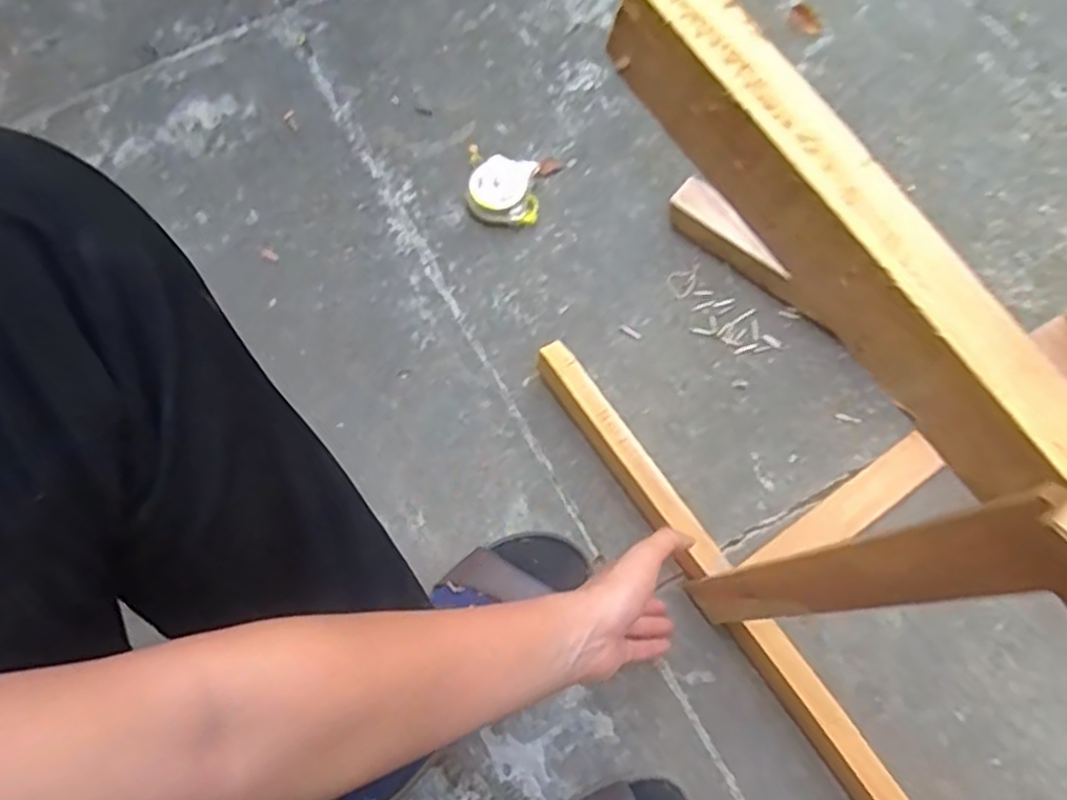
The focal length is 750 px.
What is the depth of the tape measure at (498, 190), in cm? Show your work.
Opposite edges: (465, 195), (535, 195)
Actual size ≈ 7.3 cm
Size in the image = 535 - 465 = 70 px
Distance = focal length · actual size / size in the image = 750 · 7.3 / 70 = 78.2 cm
